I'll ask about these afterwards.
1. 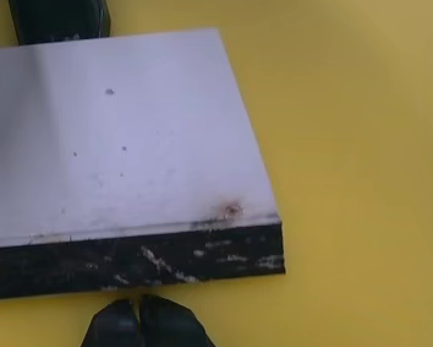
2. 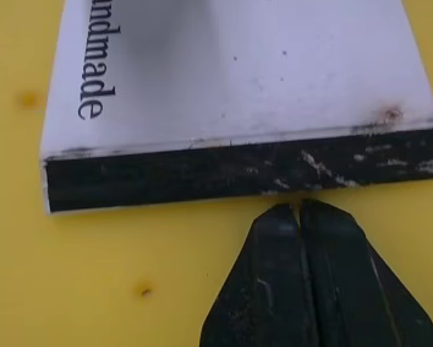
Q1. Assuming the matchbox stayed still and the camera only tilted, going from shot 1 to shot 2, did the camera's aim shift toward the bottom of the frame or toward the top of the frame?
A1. toward the bottom of the frame

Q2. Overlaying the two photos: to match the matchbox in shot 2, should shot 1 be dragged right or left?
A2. right

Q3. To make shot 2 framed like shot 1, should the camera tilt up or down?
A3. up

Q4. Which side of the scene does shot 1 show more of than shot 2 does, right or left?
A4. right

